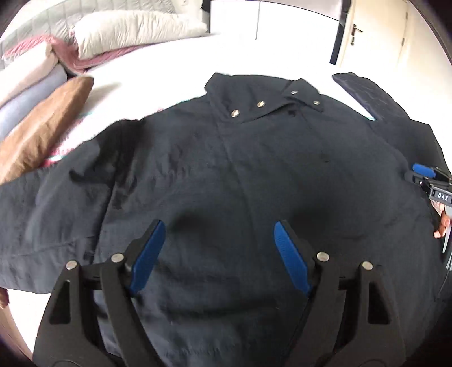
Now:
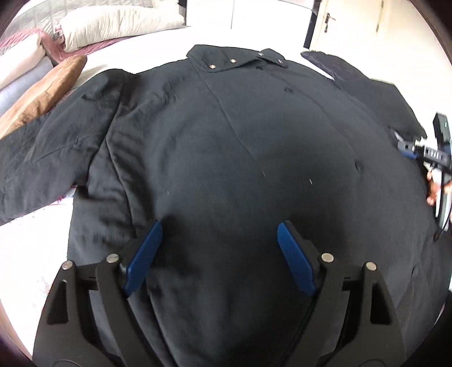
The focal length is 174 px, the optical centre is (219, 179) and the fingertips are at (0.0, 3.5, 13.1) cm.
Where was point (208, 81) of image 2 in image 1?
[227, 141]
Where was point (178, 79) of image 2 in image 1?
[190, 137]
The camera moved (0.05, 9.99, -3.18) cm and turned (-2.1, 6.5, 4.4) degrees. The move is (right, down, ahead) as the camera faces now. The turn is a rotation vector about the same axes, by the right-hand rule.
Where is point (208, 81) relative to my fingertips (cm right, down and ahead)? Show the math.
Same point in image 1: (227, 141)
Lens distortion: too large to triangulate
Depth by eye ≈ 22.7 cm
Right of the camera ≈ -1.6 cm
Down from the camera ≈ -14.4 cm
From the fingertips = (right, down, depth) − fingertips = (-1.6, -14.4, 22.7) − (0.0, 3.5, 13.1) = (-1.6, -17.9, 9.6) cm
Between the fingers? no
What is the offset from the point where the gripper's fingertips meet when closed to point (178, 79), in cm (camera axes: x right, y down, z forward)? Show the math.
Same point in image 1: (190, 137)
Lens distortion: too large to triangulate
Depth by eye ≈ 22.6 cm
Right of the camera ≈ -6.3 cm
Down from the camera ≈ -15.0 cm
From the fingertips = (right, down, depth) − fingertips = (-6.3, -15.0, 22.6) − (0.0, 3.5, 13.1) = (-6.3, -18.5, 9.5) cm
Between the fingers? no
